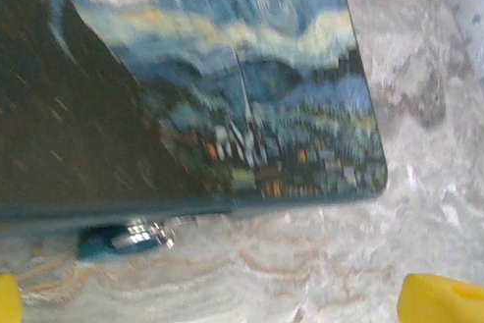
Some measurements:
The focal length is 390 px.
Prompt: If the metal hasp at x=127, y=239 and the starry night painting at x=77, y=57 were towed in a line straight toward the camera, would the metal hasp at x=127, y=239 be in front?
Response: No.

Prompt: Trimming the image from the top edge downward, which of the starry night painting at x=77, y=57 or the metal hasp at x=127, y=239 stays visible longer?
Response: The metal hasp.

